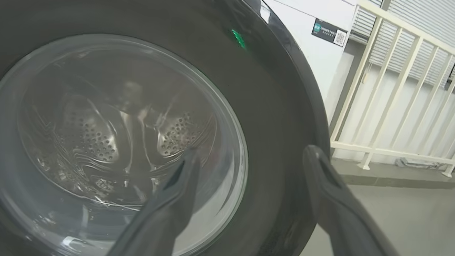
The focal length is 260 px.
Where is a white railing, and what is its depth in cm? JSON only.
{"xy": [430, 140], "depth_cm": 223.2}
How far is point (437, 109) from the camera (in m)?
2.104
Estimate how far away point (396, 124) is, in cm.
198.0
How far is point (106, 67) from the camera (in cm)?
32.6
